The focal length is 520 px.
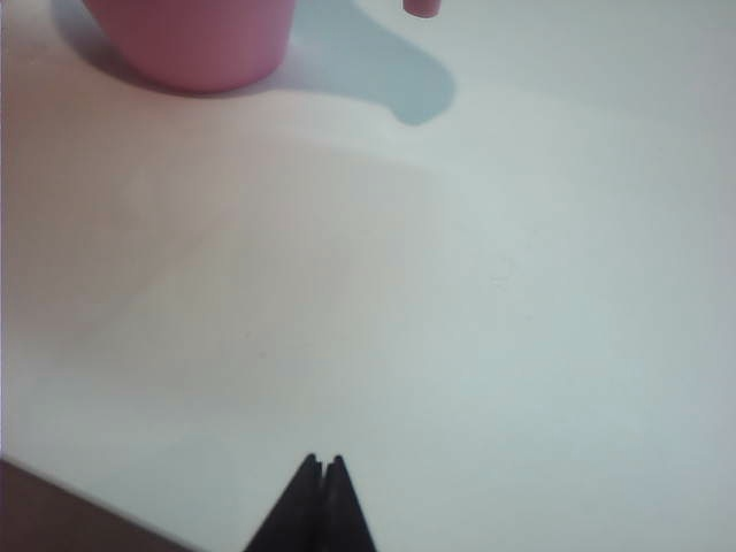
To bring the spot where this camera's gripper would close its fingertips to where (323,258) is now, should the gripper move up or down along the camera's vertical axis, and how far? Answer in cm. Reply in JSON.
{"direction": "up", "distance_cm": 4.3}

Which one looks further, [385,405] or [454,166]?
[454,166]

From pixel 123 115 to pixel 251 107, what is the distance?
55 mm

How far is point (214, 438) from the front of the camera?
0.474 feet

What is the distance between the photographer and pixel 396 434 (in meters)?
0.146

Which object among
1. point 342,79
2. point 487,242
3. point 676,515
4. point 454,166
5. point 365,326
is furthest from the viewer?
point 342,79

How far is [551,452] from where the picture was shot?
14.4 cm

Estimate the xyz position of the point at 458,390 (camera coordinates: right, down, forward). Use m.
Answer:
(0.025, 0.034, 0.155)

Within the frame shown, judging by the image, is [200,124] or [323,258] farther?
[200,124]

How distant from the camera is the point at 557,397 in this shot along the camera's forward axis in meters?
0.154

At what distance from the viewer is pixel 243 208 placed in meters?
0.198

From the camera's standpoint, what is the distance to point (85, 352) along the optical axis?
160 millimetres

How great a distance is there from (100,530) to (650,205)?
211 millimetres

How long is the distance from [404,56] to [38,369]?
21.1 cm

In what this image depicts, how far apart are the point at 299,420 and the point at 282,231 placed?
0.073 metres

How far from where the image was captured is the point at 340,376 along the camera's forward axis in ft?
0.514

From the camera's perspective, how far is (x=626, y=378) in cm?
15.8

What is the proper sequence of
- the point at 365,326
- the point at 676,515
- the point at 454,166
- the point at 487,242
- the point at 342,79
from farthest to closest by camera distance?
the point at 342,79
the point at 454,166
the point at 487,242
the point at 365,326
the point at 676,515

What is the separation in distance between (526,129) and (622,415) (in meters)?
0.132

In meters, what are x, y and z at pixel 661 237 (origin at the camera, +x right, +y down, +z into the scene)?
(0.106, -0.014, 0.194)

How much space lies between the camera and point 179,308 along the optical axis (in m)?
0.170

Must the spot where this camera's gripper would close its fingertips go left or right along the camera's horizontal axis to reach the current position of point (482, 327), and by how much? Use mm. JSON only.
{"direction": "right", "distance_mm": 44}

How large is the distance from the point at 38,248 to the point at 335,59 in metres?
0.160

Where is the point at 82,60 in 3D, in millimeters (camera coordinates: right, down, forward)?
(-144, -105, 258)

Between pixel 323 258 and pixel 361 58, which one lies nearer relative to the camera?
pixel 323 258

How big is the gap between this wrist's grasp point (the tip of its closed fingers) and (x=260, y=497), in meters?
0.049

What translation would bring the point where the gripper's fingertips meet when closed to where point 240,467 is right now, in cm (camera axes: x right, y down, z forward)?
(-2.7, 1.4, 4.4)
